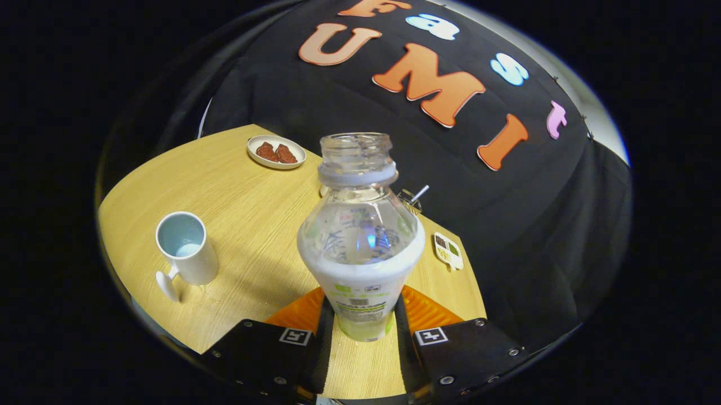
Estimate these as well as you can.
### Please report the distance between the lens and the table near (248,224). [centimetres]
31.2 centimetres

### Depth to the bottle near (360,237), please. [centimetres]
7.4 centimetres

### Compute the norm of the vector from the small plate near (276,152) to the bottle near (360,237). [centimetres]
58.2 centimetres

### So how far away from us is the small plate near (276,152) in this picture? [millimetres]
525 millimetres

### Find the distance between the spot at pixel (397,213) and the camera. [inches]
3.2 inches

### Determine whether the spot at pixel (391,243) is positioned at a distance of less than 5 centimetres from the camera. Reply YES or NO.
NO

